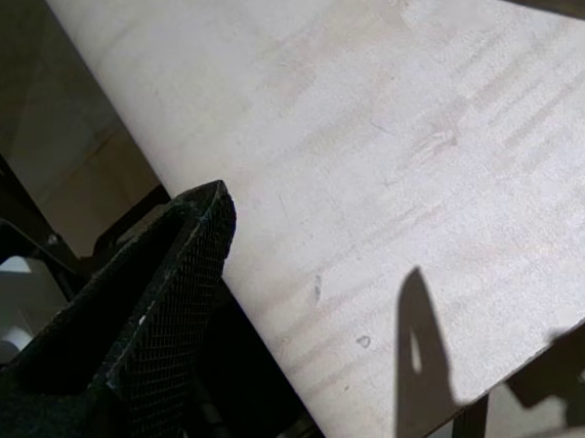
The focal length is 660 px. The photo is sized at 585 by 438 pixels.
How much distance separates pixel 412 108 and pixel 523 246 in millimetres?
71

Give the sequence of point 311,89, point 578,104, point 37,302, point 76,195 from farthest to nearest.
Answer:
1. point 76,195
2. point 37,302
3. point 311,89
4. point 578,104

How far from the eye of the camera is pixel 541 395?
1.01 m

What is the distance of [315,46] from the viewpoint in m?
0.29

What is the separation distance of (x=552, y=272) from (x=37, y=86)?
4.822 feet

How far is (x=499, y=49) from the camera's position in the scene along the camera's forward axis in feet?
0.82

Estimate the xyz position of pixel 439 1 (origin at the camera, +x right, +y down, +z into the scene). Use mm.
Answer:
(59, -88, 263)

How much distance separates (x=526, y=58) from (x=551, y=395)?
892 mm

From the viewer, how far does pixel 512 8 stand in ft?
0.81

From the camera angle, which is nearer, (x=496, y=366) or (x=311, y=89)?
(x=496, y=366)

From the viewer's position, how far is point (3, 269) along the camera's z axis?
53.1 cm

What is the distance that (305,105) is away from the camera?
286 millimetres

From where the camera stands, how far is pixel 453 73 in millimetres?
256

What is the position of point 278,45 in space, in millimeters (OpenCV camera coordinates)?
(-5, -75, 295)

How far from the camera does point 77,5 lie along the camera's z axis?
35.2 cm

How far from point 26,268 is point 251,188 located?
0.964ft

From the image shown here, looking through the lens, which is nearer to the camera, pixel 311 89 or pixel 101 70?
pixel 311 89

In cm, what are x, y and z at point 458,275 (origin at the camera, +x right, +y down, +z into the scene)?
(6.3, 2.1, 24.6)

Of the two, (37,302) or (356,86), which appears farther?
(37,302)

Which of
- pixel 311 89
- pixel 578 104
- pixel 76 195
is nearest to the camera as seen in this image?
pixel 578 104

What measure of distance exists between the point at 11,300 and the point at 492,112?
361 millimetres

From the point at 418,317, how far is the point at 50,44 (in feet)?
4.71

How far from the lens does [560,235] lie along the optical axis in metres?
0.23
